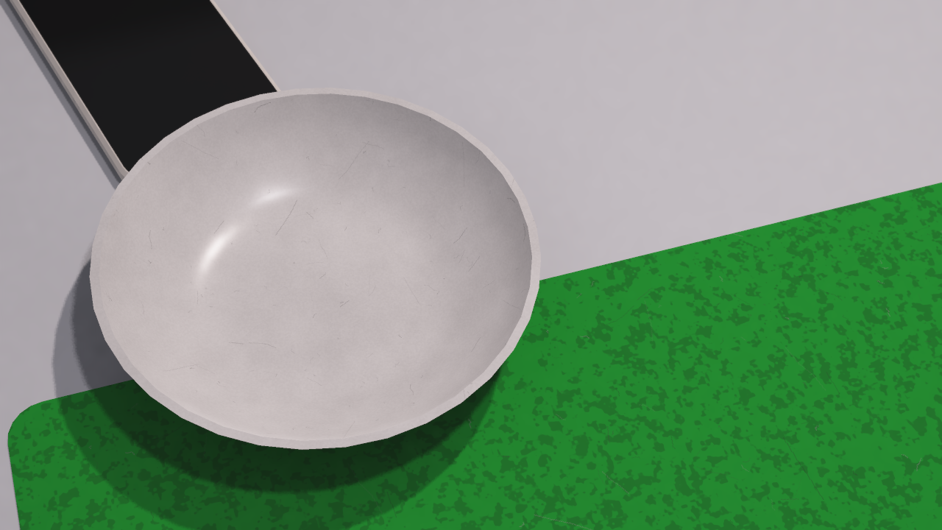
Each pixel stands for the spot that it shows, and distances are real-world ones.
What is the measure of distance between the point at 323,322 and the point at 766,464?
0.156 meters

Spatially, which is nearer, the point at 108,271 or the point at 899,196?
the point at 108,271

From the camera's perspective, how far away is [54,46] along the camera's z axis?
0.529 meters

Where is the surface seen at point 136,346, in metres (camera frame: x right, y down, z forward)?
(-0.107, 0.026, 0.431)

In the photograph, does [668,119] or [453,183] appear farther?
[668,119]

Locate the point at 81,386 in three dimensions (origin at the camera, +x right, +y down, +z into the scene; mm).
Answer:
(-130, 41, 449)

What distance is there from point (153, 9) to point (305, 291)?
0.151 m

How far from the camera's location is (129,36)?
0.534 metres

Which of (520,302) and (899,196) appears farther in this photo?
(899,196)

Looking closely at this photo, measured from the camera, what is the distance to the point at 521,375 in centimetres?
45.9

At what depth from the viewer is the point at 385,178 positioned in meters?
0.493

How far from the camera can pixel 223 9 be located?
0.557m

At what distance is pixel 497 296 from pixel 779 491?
0.370 feet

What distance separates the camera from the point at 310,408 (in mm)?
440

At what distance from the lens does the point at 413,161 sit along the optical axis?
0.490 meters

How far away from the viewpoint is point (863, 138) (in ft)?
1.744

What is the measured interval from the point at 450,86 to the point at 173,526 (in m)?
0.210

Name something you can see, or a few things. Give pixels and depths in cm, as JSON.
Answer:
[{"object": "bowl", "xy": [315, 268], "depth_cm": 47.6}]
